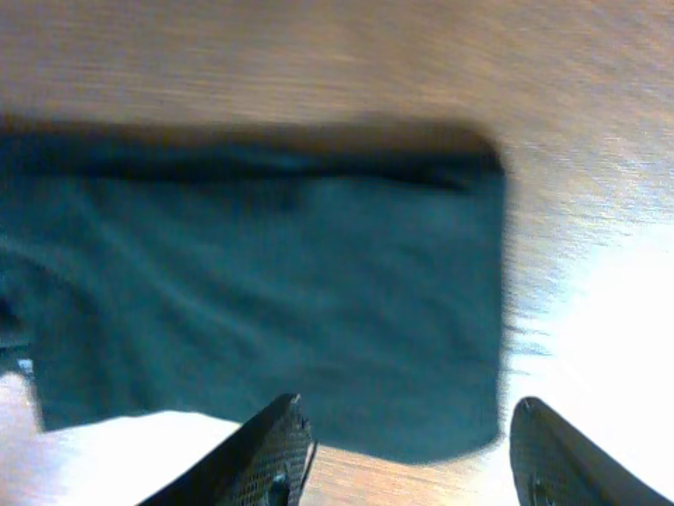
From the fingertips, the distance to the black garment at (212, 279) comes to 12.8 centimetres.
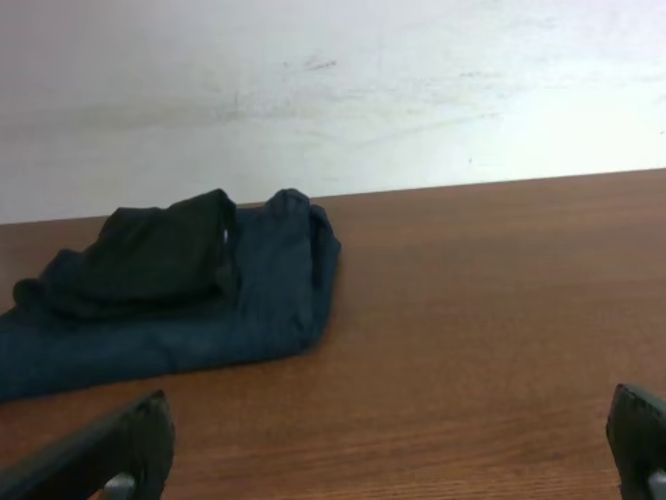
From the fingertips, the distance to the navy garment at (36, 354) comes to 34.2 centimetres.
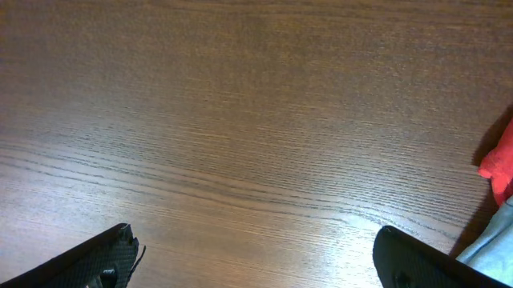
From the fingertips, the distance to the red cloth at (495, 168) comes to 20.6 centimetres.
